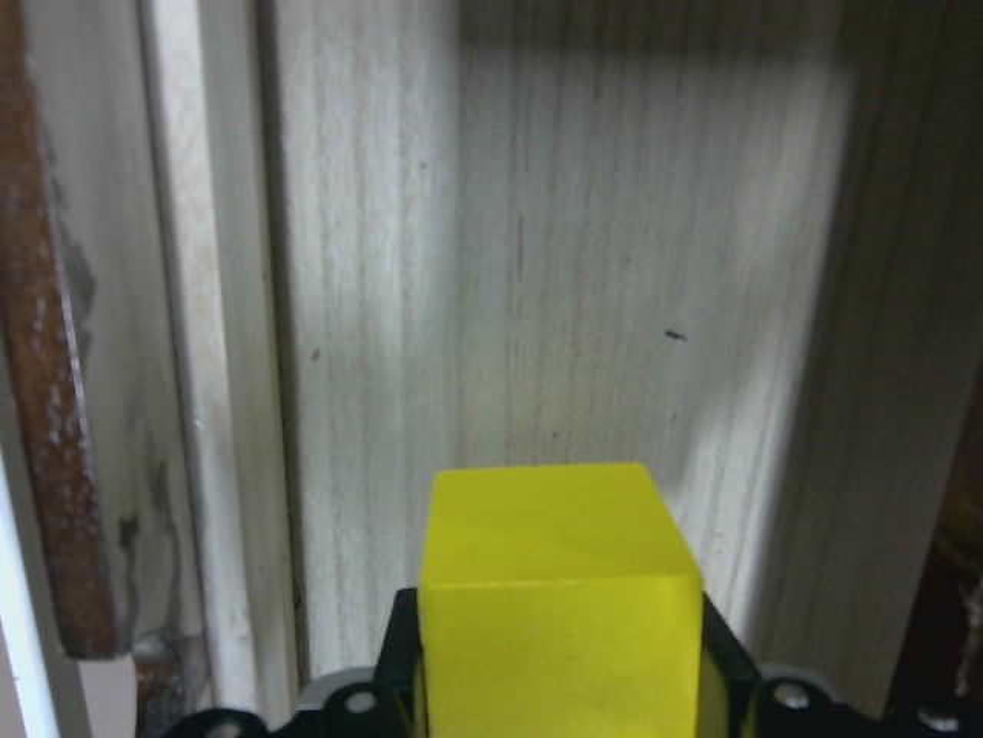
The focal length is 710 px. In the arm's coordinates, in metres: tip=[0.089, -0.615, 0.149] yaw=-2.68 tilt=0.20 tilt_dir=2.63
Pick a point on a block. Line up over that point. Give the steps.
Block: at (561, 603)
Where the gripper would land: (550, 627)
Error right in the picture: about -0.003 m
Error up in the picture: about 0.026 m
Picture right, in the arm's axes = (cos(yaw), sin(yaw)) = (cos(-2.68), sin(-2.68)) = (-0.895, -0.445)
Picture up, in the arm's axes = (-sin(yaw), cos(yaw)) = (0.445, -0.895)
Move = error right * picture right + error up * picture up = -0.003 * (-0.895, -0.445) + 0.026 * (0.445, -0.895) = (0.014, -0.022) m
Goal = tip + move = (0.089, -0.615) + (0.014, -0.022) = (0.103, -0.637) m
Distance to move = sqrt(0.014^2 + (-0.022)^2) = 0.026 m
Lined up before moving (within 0.02 m)? 0.026 >= 0.02, so no
